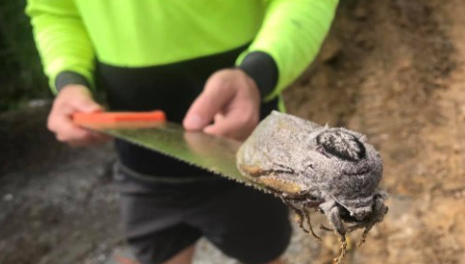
Can you tell how far the spot at pixel (127, 161) is from the camera?
186 cm
Estimate, in the real 3D scene, the distance from the saw handle grip at (118, 116) to the shirt cuff at (261, 71).
25 cm
For this image, determine the depth of the handsaw at (169, 140).
148 cm
Need to know how much deeper the spot at pixel (459, 130) is than the shirt cuff at (261, 71).
67 cm
Checking: how far is the saw handle grip at (118, 116) from my camera right now?
158 cm
Could you tell me how far apart the spot at pixel (127, 161) and the handsaw at (169, 140) really are?
39 cm
